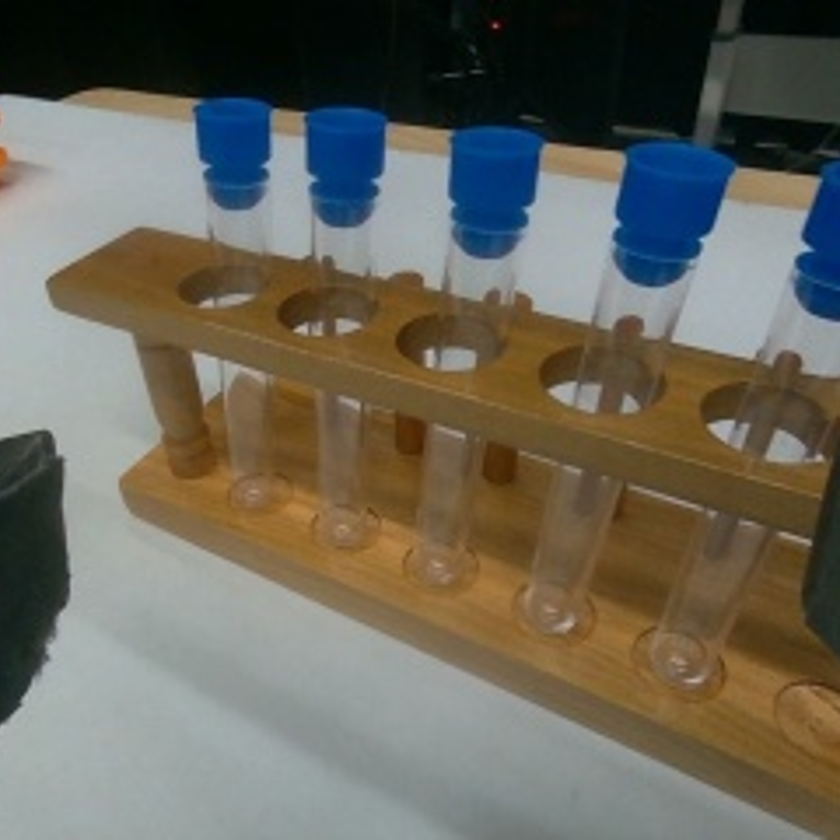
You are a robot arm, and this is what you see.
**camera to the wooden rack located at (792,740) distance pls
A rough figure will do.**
The camera is 15 cm from the wooden rack located at (792,740).

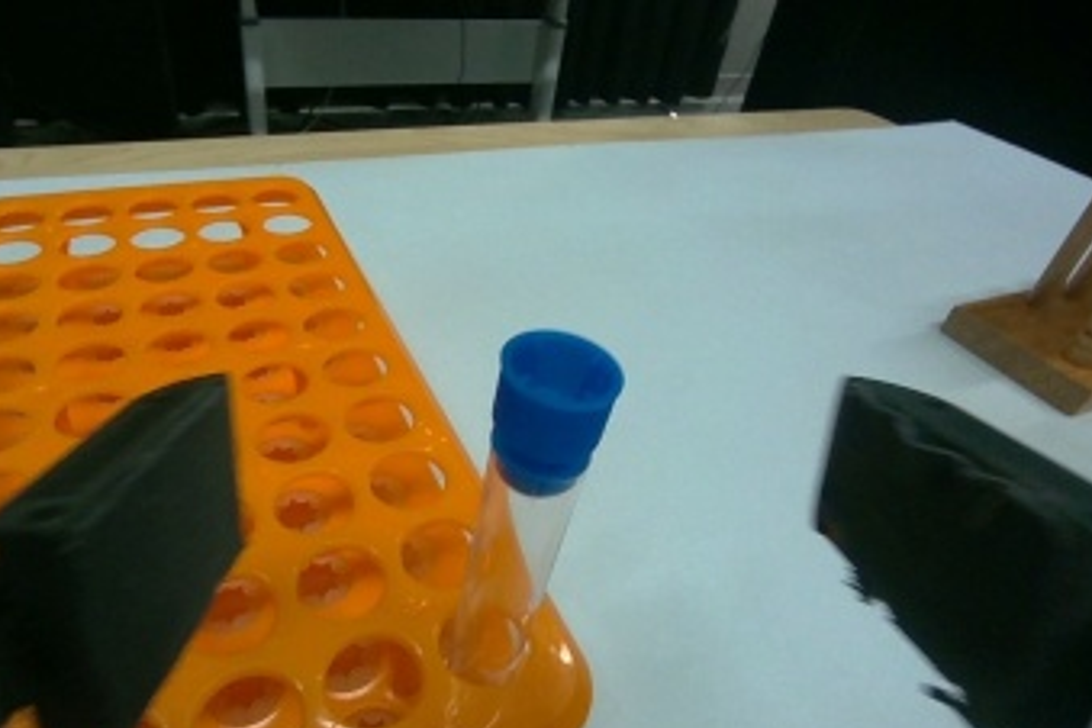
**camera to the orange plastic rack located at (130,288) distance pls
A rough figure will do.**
The camera is 22 cm from the orange plastic rack located at (130,288).

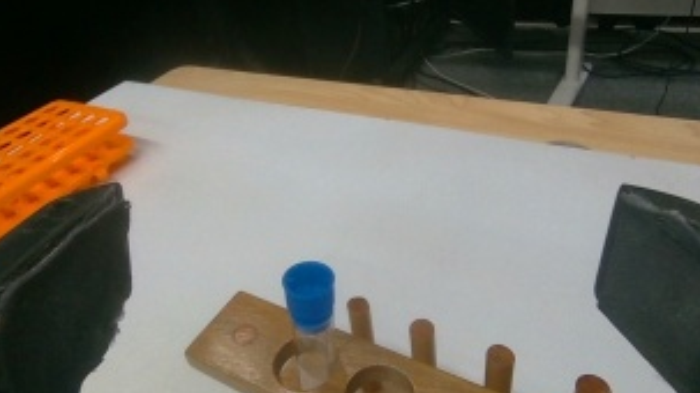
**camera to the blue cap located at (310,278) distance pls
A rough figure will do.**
The camera is 16 cm from the blue cap located at (310,278).

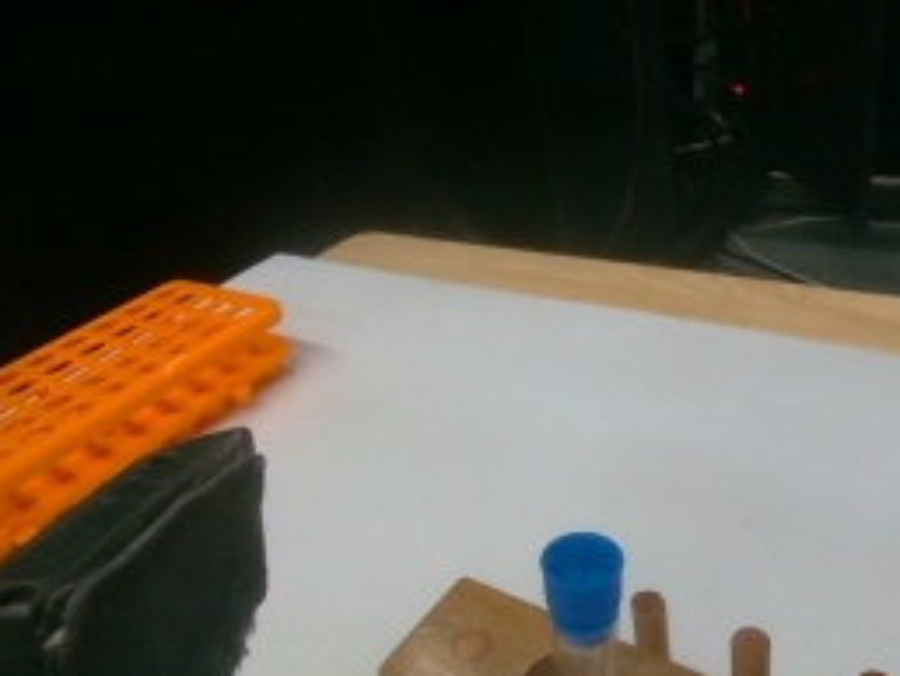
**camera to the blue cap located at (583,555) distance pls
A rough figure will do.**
The camera is 15 cm from the blue cap located at (583,555).

